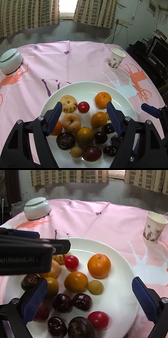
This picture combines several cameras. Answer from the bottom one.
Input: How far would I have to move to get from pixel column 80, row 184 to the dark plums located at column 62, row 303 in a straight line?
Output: 109.1cm.
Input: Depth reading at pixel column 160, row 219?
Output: 25.5cm.
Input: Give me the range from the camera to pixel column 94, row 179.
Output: 74.7cm.
